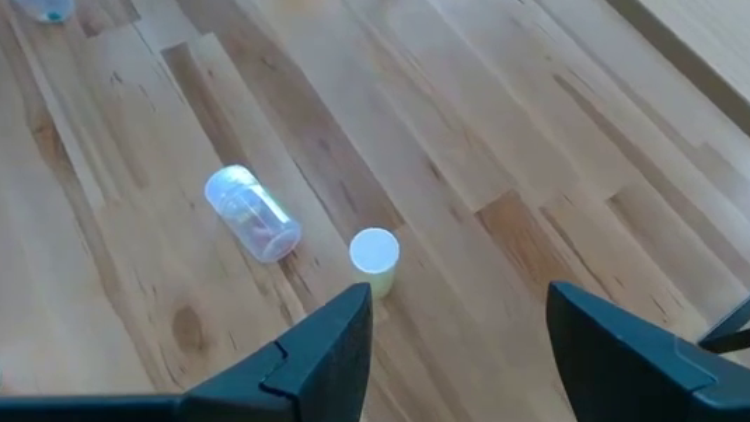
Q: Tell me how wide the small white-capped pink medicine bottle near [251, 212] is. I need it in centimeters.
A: 3.1 centimetres
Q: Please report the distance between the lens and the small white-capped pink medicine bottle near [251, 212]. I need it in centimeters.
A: 28.3 centimetres
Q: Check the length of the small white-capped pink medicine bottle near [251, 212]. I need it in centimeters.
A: 6.8 centimetres
